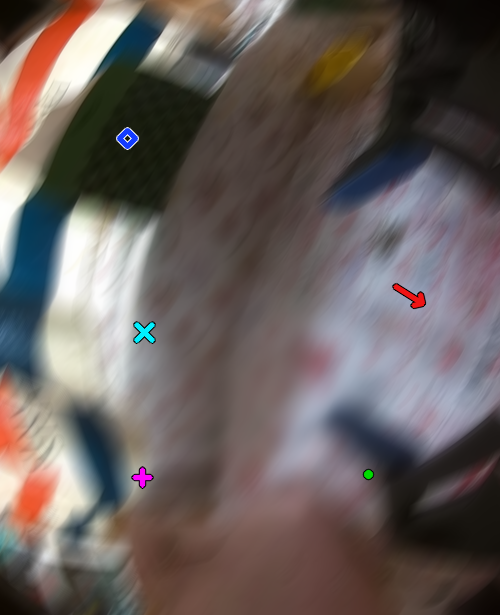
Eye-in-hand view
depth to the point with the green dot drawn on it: 13 centimetres
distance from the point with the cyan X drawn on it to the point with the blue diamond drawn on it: 21 centimetres
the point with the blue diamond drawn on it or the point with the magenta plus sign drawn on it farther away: The point with the magenta plus sign drawn on it
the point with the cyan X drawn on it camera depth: 25 centimetres
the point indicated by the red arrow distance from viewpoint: 13 centimetres
